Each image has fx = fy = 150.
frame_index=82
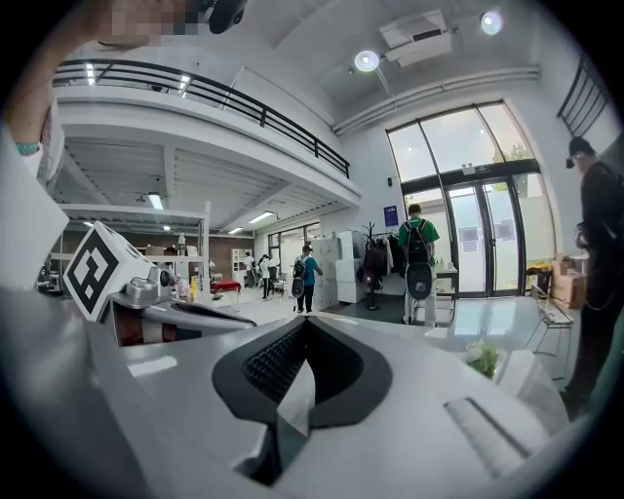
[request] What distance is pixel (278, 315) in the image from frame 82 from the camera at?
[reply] Around 10.1 feet.
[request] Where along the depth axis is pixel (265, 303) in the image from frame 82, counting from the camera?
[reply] Around 13.5 feet.
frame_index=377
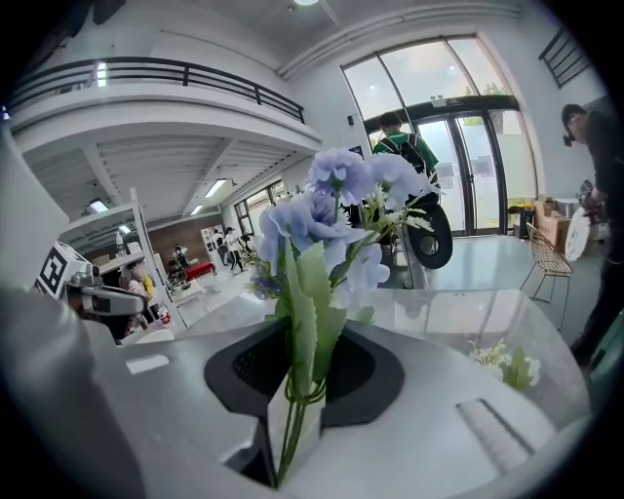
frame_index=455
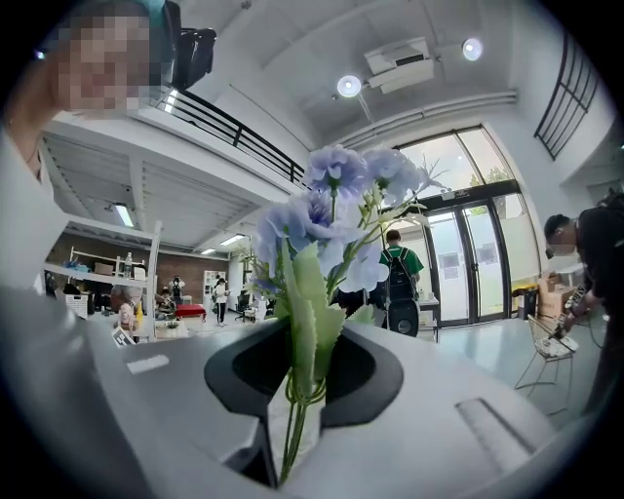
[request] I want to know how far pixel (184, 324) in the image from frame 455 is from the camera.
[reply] Around 5.7 feet.
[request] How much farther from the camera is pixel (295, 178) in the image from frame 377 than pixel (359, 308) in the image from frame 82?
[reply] 3.0 feet.
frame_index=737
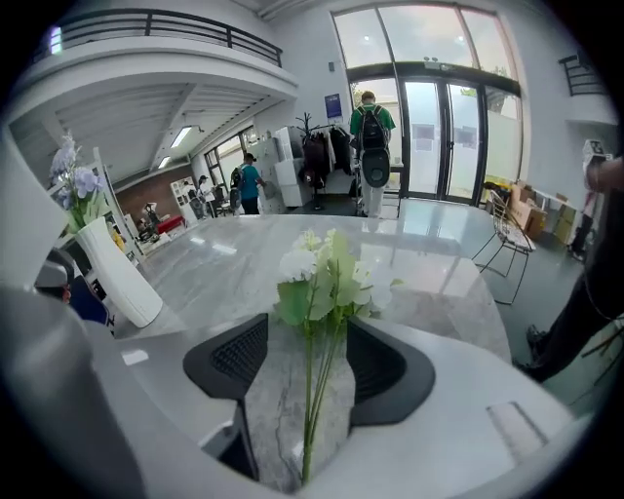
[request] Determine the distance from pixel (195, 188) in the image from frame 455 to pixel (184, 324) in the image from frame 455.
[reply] Around 7.1 feet.
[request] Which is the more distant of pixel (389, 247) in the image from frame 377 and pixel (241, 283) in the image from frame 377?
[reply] Pixel (241, 283) in the image from frame 377.
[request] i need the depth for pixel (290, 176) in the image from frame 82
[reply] Around 7.0 feet.
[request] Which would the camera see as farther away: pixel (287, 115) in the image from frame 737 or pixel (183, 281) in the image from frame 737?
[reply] Pixel (287, 115) in the image from frame 737.
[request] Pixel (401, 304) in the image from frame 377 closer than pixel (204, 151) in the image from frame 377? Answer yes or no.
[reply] Yes.
